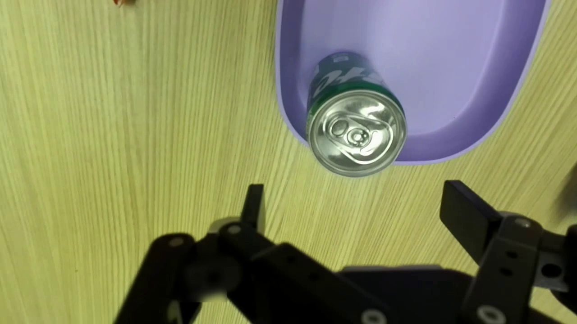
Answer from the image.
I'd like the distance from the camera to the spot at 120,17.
Approx. 10.1 inches
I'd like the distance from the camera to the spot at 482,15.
Approx. 9.9 inches
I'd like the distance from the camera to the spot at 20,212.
Approx. 13.6 inches
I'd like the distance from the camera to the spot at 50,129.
Approx. 11.8 inches
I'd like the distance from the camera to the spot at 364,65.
Approx. 8.9 inches
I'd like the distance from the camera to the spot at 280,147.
Approx. 12.1 inches
